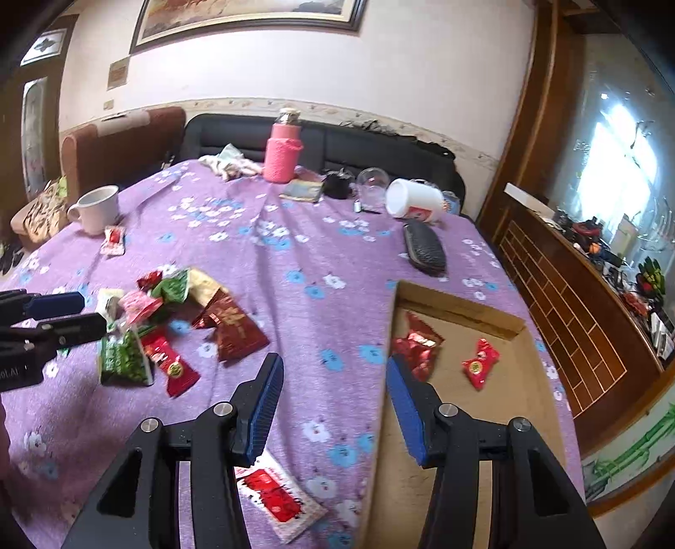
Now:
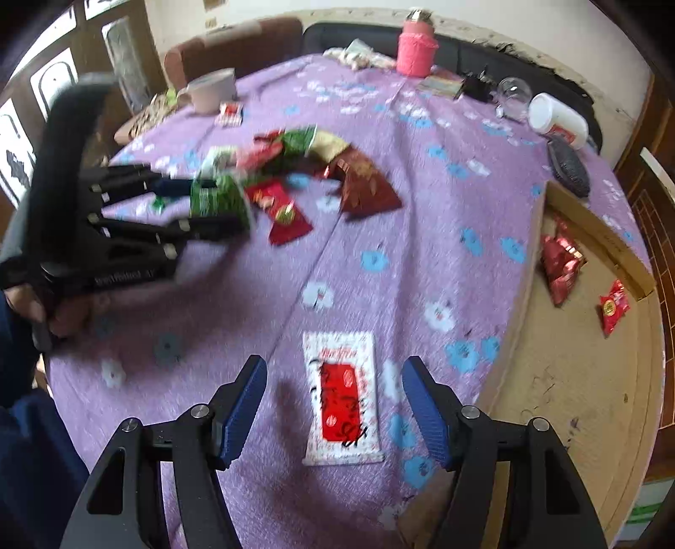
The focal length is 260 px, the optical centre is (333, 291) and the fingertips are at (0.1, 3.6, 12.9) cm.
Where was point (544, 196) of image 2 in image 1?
[393, 301]
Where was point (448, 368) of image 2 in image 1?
[333, 467]
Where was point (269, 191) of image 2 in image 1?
[158, 345]
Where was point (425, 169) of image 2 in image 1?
[285, 298]
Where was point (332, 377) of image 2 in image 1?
[255, 483]
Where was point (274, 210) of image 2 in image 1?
[165, 365]
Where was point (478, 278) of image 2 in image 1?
[342, 391]
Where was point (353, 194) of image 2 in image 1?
[227, 342]
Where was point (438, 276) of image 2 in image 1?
[309, 399]
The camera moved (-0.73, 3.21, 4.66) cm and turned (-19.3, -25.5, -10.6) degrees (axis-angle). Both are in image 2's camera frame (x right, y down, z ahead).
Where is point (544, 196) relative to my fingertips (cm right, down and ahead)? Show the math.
In image 1: (393, 301)
Lens distortion: too large to triangulate
Depth by eye ≈ 15.7 cm
Right of the camera ≈ 18.1 cm
Down from the camera ≈ -8.2 cm
Offset = (right, down, depth) − fingertips = (18.1, -8.2, 15.7) − (0.1, 3.6, 12.9) = (18.0, -11.8, 2.8) cm
Would closing now pinch that exact spot? no
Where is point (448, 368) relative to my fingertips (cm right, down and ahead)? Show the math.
In image 1: (333, 467)
Lens distortion: too large to triangulate
Depth by eye ≈ 13.6 cm
Right of the camera ≈ 6.7 cm
Down from the camera ≈ 4.5 cm
Offset = (right, down, depth) − fingertips = (6.7, 4.5, 13.6) − (0.1, 3.6, 12.9) = (6.6, 0.9, 0.7) cm
Would closing now pinch that exact spot? no
